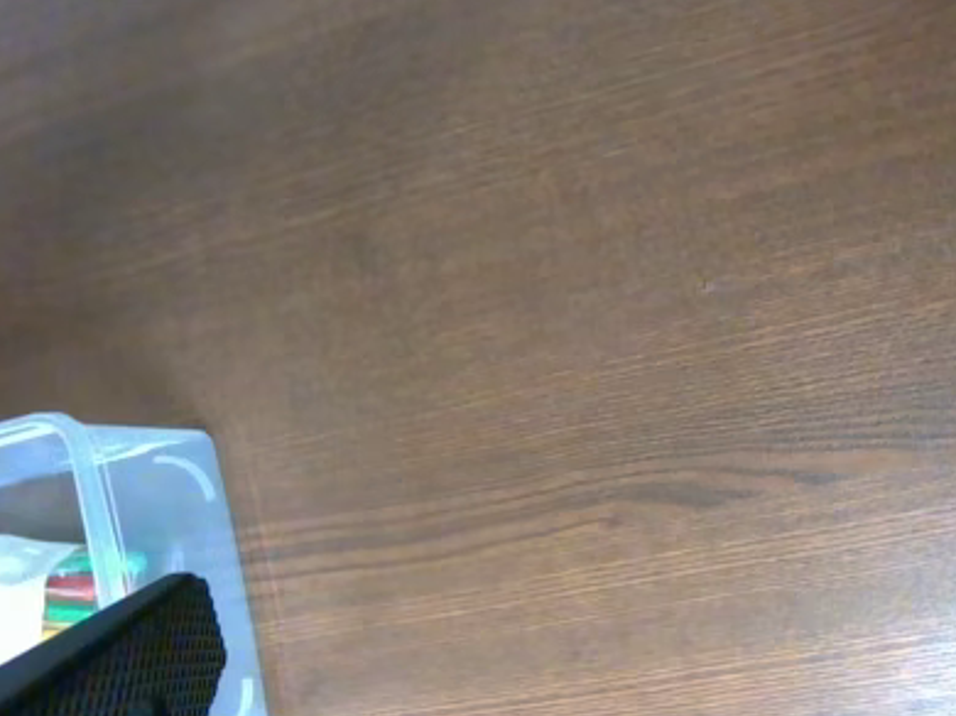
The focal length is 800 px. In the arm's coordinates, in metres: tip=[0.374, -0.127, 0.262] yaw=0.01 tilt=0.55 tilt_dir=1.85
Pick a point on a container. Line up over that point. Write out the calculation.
Container: pixel (94, 489)
Where the gripper would land: (689, 459)
Offset right in the picture ≈ -0.226 m
Offset up in the picture ≈ -0.010 m
Picture right, in the arm's axes = (cos(yaw), sin(yaw)) = (cos(0.01), sin(0.01)) = (1.000, 0.010)
Picture up, in the arm's axes = (-sin(yaw), cos(yaw)) = (-0.010, 1.000)
Move = offset right × picture right + offset up × picture up = -0.226 × (1.000, 0.010) + (-0.010) × (-0.010, 1.000) = (-0.226, -0.012) m
New position = tip + move = (0.374, -0.127) + (-0.226, -0.012) = (0.148, -0.139) m
Length of the move = √((-0.226)² + (-0.012)²) = 0.226 m
Lined up already (within 0.02 m)? 0.226 ≥ 0.02, so no
